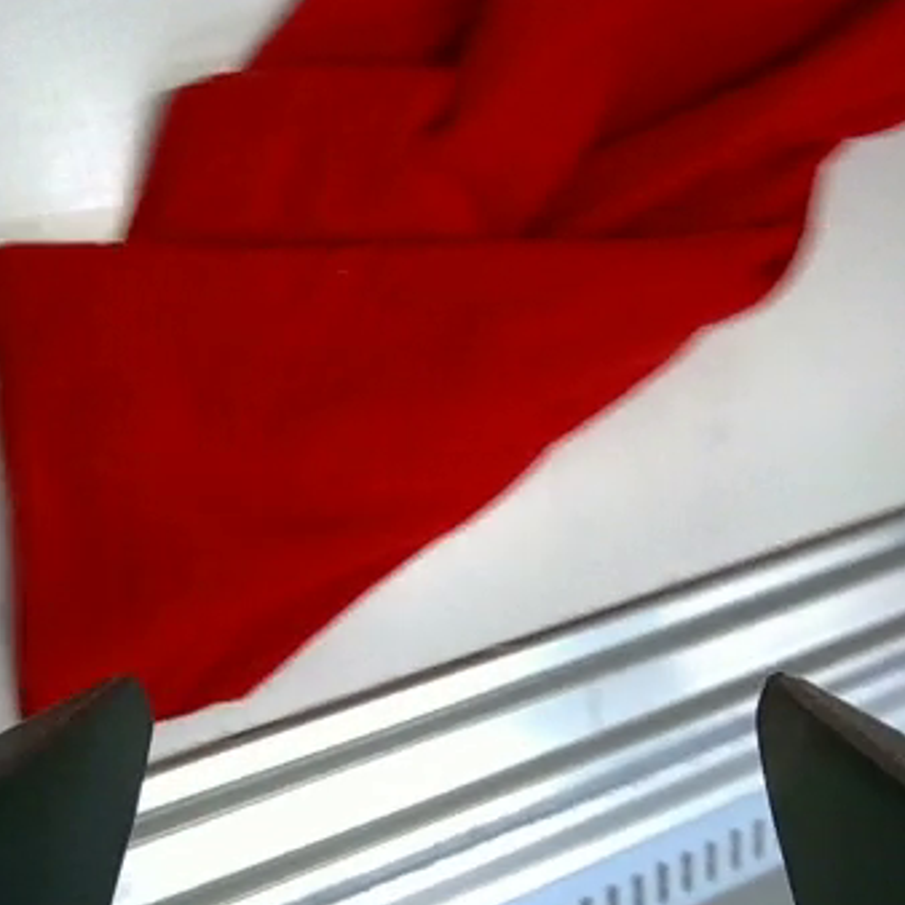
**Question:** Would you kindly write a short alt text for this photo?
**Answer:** A gripper's dark fingers frame a view of red fabric on a white surface beside silvery metal rails.

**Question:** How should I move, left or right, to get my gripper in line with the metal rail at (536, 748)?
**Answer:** I'd say right.

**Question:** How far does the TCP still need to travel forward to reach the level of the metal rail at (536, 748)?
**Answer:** Roughly 93 millimetres.

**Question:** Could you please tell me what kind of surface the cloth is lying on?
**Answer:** A white, flat surface

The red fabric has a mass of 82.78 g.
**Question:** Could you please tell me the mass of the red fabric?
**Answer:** 82.78 g

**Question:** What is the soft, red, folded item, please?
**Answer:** A piece of cloth

